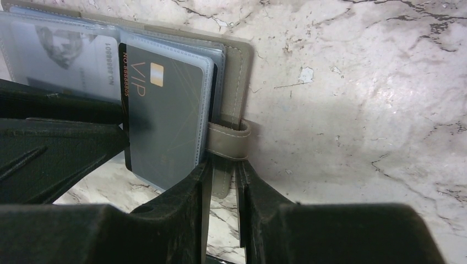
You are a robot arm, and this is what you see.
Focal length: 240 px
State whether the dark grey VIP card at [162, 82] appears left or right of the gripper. Left
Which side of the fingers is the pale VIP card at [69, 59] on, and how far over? 8.8 cm to the left
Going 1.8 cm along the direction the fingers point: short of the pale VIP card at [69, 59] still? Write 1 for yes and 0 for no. 1
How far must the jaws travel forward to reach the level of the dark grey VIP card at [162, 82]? Approx. 1.9 cm
